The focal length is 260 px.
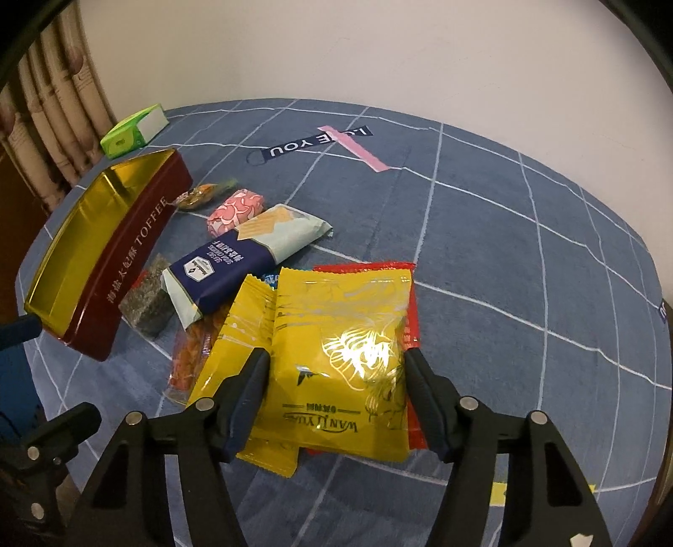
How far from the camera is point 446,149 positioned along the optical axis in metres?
0.27

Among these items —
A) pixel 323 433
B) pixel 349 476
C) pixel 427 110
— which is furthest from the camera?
pixel 427 110

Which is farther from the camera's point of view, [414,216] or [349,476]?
[414,216]

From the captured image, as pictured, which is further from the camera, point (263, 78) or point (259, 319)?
point (263, 78)

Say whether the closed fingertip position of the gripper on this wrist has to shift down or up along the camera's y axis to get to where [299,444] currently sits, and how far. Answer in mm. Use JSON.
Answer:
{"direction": "down", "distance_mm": 35}

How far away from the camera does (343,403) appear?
0.10 metres

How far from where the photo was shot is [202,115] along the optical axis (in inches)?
14.86

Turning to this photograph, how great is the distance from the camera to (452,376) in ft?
0.48

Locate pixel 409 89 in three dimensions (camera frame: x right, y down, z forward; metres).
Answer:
(0.109, -0.291, 0.290)

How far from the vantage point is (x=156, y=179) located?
0.652 feet

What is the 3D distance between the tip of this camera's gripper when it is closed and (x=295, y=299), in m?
0.04

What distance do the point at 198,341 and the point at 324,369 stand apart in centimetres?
9.2

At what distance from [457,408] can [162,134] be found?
1.932ft

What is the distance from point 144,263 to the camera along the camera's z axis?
203mm

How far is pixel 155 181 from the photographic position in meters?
0.20

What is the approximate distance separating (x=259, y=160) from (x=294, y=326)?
9.20 inches

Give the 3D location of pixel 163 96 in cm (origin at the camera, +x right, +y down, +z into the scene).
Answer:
(-45.5, -50.2, 43.0)

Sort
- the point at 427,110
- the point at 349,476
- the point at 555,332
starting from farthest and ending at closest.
1. the point at 427,110
2. the point at 555,332
3. the point at 349,476

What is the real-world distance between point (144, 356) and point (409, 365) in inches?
7.53

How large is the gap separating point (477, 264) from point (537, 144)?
27.6 centimetres

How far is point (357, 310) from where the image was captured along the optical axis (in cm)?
12.3

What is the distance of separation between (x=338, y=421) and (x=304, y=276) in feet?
0.26

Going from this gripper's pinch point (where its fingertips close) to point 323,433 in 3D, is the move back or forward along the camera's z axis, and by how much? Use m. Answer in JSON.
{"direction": "back", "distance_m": 0.030}

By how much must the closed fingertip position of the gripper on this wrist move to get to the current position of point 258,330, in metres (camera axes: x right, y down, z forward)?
(-0.041, -0.014, 0.000)

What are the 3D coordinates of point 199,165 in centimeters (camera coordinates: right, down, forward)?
(-17.6, -15.6, 27.6)

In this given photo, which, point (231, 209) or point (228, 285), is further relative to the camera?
point (231, 209)

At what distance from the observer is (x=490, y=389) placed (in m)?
0.14
